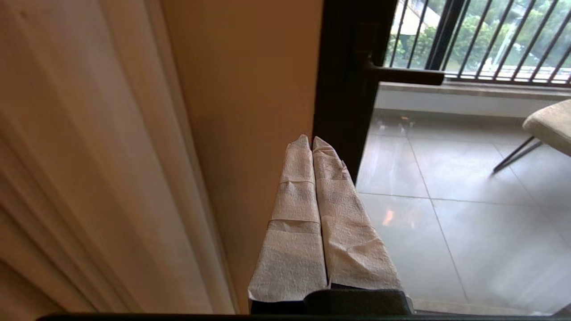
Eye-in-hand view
Going straight from the surface at (265, 109) to the surface at (531, 228) covers 5.8 feet.
In this image, the depth of the surface at (163, 47) is roughly 1.1 feet.
Between the surface at (217, 54) and the surface at (534, 253), the one closer to the camera is the surface at (217, 54).
From the lens, the surface at (531, 228) is about 5.0 feet away.
When the surface at (519, 277) and the surface at (265, 109) are compared by camera distance, the farther is the surface at (519, 277).
Seen from the camera, the surface at (541, 63) lies at a depth of 6.5 feet.
The direct distance between the surface at (534, 253) and the surface at (217, 54) works out to 5.7 feet.
